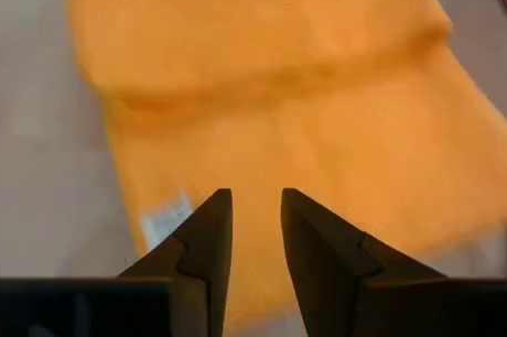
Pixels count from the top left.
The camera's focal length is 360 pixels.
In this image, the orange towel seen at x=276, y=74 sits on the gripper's right.
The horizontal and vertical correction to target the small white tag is 1.5 in to the left and 1.2 in down.
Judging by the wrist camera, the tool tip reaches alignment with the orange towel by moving up.
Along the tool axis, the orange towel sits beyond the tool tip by 3.5 in.
